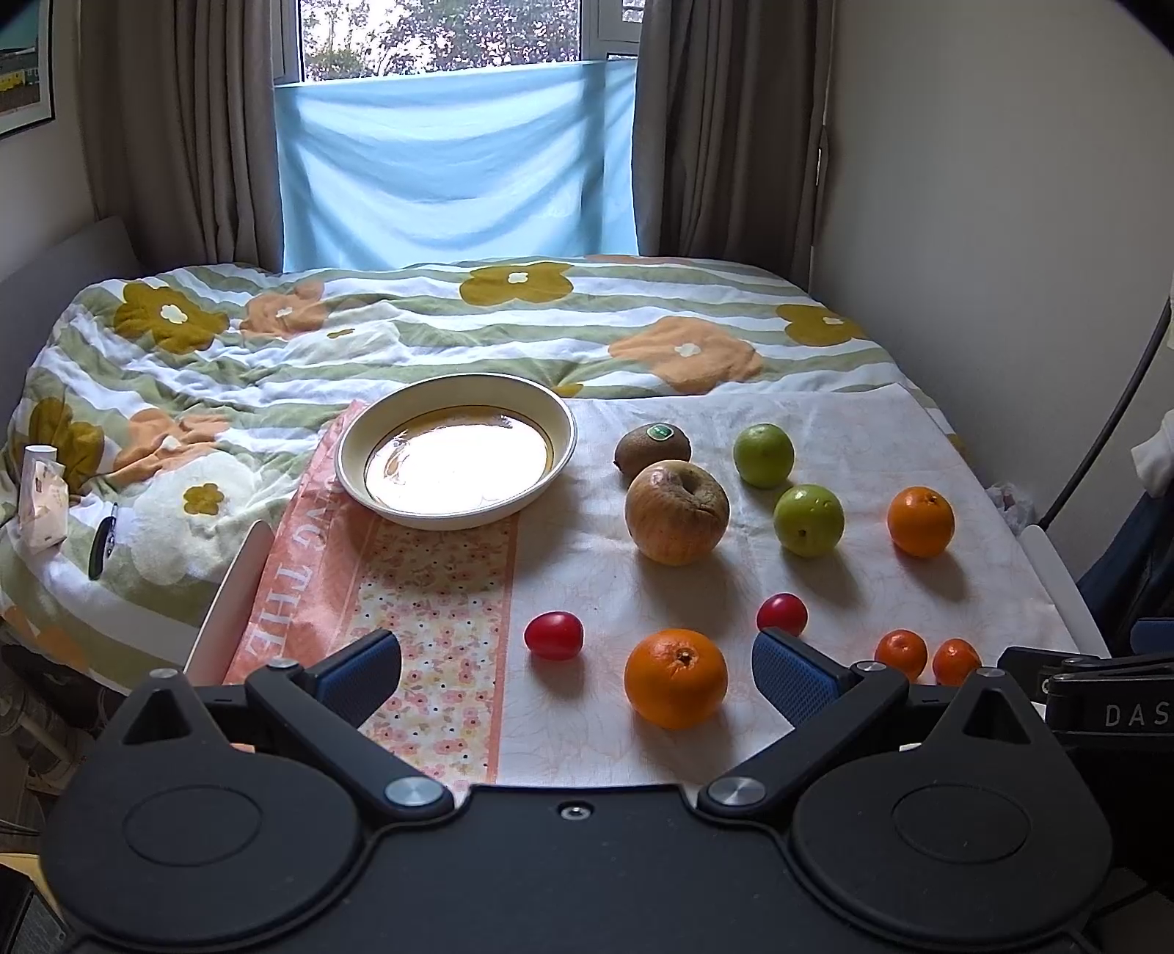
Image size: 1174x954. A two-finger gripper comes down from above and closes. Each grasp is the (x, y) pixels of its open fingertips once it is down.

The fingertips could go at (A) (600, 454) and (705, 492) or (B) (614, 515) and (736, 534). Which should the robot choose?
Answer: B

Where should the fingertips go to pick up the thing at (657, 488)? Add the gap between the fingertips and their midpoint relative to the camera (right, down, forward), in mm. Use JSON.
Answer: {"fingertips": [[612, 506], [740, 531]], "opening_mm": 90, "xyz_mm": [69, 6, 369]}

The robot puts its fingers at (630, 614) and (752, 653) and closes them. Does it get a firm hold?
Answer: No

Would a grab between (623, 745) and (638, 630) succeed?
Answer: No

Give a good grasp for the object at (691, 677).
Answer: [[608, 668], [738, 709]]

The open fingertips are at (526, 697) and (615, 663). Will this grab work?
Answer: No

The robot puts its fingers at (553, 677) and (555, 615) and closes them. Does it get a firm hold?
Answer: Yes

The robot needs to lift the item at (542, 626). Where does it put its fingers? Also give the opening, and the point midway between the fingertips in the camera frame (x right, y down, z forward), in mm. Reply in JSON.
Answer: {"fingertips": [[510, 643], [599, 646]], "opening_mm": 55, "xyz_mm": [-12, 81, 325]}

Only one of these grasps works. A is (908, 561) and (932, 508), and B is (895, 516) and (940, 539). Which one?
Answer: A

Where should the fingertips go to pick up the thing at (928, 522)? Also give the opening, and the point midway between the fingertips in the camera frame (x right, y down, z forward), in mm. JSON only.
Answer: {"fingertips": [[875, 505], [959, 551]], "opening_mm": 84, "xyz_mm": [278, 14, 381]}

